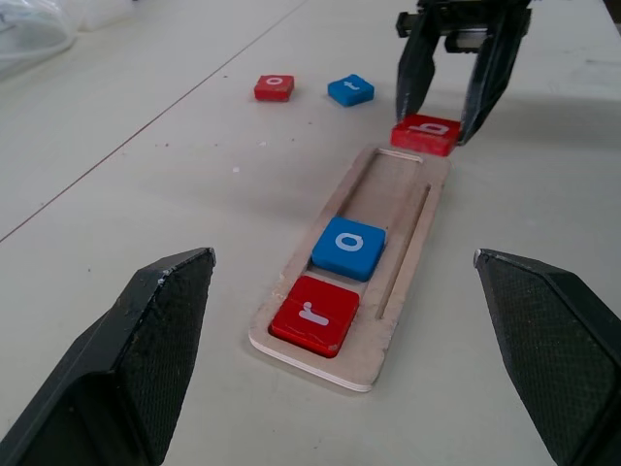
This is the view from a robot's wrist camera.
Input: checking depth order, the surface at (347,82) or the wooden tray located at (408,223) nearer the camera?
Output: wooden tray located at (408,223)
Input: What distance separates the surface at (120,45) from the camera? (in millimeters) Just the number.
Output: 452
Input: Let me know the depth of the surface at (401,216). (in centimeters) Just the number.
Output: 22.3
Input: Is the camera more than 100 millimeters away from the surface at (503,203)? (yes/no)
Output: yes
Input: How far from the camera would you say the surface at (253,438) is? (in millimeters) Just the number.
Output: 146
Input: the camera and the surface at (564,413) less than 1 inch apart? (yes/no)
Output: no
